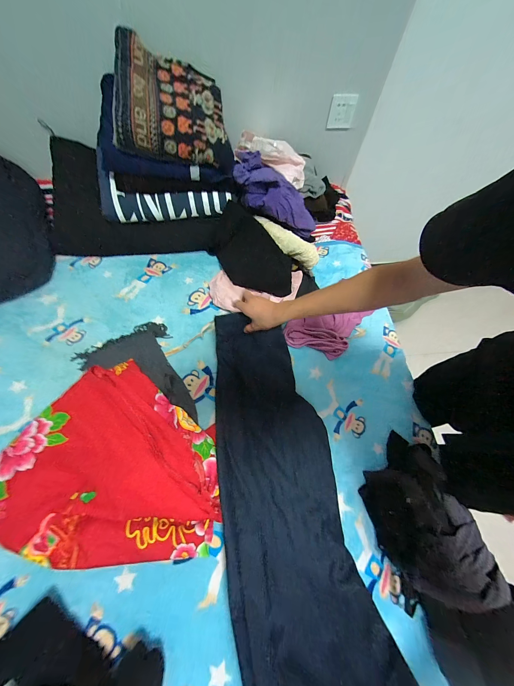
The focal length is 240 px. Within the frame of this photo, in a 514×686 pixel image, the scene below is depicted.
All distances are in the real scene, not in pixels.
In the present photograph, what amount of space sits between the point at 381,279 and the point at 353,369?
0.376 meters

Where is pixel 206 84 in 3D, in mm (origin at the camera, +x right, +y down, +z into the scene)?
(-137, -693, 644)

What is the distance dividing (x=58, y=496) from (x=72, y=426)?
14.6cm

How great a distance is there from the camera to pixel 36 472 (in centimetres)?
53.5

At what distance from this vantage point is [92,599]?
46.8cm

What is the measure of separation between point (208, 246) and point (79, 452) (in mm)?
708

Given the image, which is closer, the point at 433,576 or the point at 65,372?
the point at 433,576

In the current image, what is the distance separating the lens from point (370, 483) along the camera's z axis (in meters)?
0.590

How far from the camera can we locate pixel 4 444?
0.567 metres

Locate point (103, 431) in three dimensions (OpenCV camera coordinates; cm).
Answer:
(-33.7, 19.4, 52.7)

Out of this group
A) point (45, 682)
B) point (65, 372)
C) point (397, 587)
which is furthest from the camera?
point (65, 372)

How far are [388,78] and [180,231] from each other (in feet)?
2.727

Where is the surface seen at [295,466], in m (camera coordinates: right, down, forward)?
(0.091, 0.290, 0.564)

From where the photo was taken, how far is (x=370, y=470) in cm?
59.8

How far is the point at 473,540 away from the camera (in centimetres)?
52.9

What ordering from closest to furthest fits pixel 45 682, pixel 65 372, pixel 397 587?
pixel 45 682
pixel 397 587
pixel 65 372

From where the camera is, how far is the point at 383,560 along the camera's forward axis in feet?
1.705

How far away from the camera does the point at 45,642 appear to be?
438 mm

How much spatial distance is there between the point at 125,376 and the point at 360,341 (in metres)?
0.675

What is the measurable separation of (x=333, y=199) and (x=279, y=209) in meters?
0.386

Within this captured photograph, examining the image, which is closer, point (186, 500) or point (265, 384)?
point (186, 500)

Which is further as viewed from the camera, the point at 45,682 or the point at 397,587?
the point at 397,587

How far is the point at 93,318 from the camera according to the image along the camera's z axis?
0.734m
